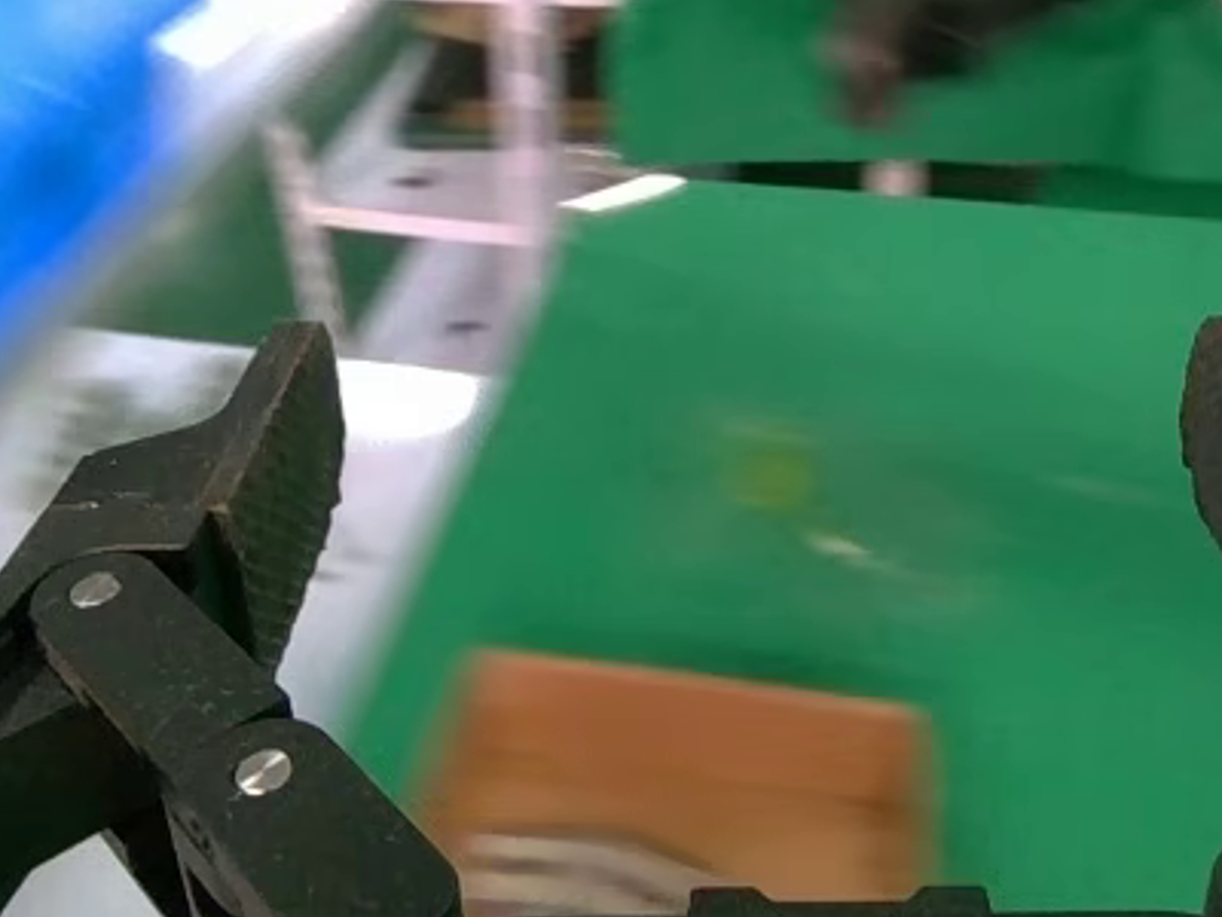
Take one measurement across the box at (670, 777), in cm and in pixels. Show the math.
Actual size ≈ 19.7 cm
Edges: (424, 789), (931, 765)
Size in pixels = √((931 - 424)² + (789 - 765)²) = 508 px
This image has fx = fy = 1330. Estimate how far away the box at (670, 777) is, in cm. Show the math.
Depth = focal length × actual size / size in pixels = 1330 × 19.7 / 508 = 51.6 cm
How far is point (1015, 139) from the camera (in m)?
1.484
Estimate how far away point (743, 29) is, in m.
1.451
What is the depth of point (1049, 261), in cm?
88.1
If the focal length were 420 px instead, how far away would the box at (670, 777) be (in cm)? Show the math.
Depth = focal length × actual size / size in pixels = 420 × 19.7 / 508 = 16.3 cm
